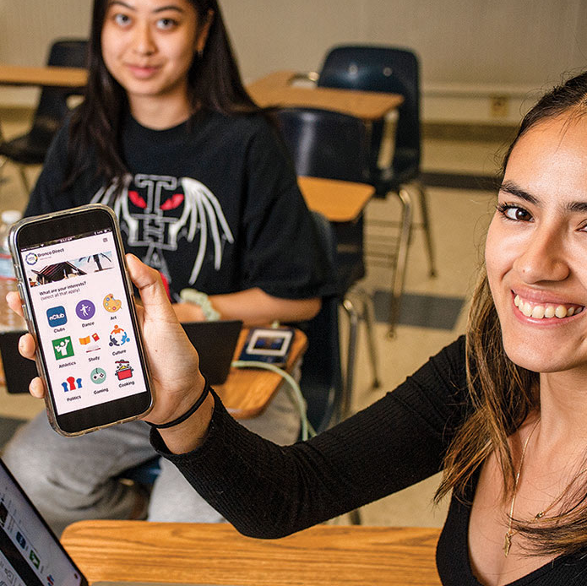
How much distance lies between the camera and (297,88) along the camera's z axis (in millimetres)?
4356

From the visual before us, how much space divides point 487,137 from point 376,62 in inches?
106

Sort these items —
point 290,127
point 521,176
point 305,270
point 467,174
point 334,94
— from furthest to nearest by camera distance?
point 467,174 > point 334,94 > point 290,127 > point 305,270 > point 521,176

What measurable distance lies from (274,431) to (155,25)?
87 centimetres

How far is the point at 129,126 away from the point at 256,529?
1225 mm

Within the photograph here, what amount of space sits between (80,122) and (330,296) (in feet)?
2.14

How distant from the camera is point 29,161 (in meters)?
4.42

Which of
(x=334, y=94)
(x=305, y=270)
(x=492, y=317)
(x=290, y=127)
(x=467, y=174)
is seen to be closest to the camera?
(x=492, y=317)

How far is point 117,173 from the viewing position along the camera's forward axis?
2.06m

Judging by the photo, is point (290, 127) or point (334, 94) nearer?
point (290, 127)

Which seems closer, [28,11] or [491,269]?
[491,269]

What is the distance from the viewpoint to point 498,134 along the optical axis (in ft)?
22.2

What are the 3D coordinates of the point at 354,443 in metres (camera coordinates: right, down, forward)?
(0.07, 0.18, 1.16)

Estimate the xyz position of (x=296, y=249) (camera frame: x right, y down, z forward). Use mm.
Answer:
(6, -90, 2004)

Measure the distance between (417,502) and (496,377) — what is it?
1.55m

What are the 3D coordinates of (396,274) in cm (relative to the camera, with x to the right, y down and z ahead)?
(41, -7, 376)

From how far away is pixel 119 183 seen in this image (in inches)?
81.1

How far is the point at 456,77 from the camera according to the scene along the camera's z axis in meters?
6.68

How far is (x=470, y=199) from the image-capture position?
5.48 meters

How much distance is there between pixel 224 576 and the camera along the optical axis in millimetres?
1164

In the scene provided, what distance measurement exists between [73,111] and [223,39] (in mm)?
366

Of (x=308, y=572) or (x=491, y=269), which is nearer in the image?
(x=491, y=269)

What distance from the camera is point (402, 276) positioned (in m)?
3.69
